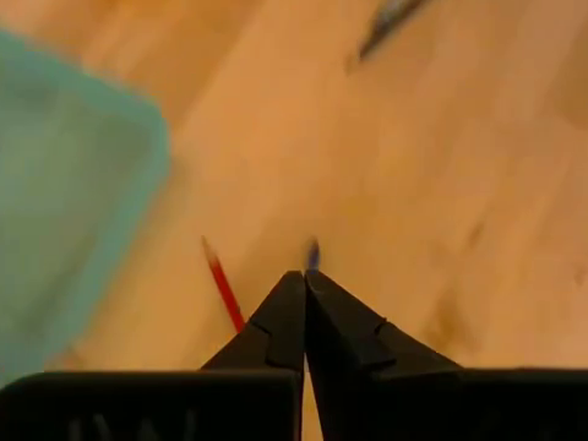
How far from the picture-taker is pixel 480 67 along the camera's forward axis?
33.5 cm

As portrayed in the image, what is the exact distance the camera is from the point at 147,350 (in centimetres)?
27.6

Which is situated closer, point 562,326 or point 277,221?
point 277,221

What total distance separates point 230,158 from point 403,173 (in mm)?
134

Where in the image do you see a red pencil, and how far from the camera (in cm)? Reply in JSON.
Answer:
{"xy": [224, 282], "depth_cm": 28.9}

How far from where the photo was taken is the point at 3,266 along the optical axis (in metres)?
0.267

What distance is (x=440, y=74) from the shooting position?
1.081 feet

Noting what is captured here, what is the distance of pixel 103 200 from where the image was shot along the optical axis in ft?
0.927

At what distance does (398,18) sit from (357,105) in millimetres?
83

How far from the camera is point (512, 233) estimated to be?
0.323 m

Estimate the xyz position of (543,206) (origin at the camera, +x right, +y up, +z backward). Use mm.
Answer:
(197, 11, -329)

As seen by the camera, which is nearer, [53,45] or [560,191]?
[53,45]

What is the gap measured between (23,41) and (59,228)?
0.148 metres

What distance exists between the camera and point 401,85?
1.063 ft

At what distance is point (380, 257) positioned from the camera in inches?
12.06

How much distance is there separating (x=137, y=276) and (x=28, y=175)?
0.110m

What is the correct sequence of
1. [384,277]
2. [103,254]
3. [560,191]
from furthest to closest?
[560,191]
[384,277]
[103,254]

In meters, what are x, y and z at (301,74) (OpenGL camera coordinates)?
(0.006, 0.115, -0.314)
